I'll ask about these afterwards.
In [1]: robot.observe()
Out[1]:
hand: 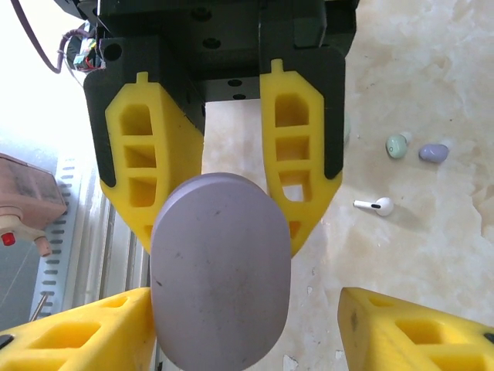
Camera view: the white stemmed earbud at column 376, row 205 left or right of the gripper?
Aligning the TCP with the white stemmed earbud at column 376, row 205 requires a shift to the right.
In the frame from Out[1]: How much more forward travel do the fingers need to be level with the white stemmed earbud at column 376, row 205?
The gripper's remaining advance to be level with the white stemmed earbud at column 376, row 205 is 161 millimeters.
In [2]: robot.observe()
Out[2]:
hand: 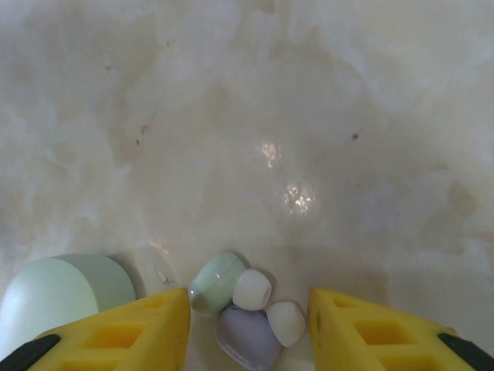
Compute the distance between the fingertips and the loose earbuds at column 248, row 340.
The Euclidean distance from the gripper fingertips to the loose earbuds at column 248, row 340 is 11 millimeters.
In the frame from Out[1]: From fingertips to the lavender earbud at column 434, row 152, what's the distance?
Measured at the fingertips, my distance to the lavender earbud at column 434, row 152 is 245 millimeters.
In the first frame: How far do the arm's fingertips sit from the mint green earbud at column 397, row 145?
The mint green earbud at column 397, row 145 is located 237 millimeters from the end effector's fingertips.
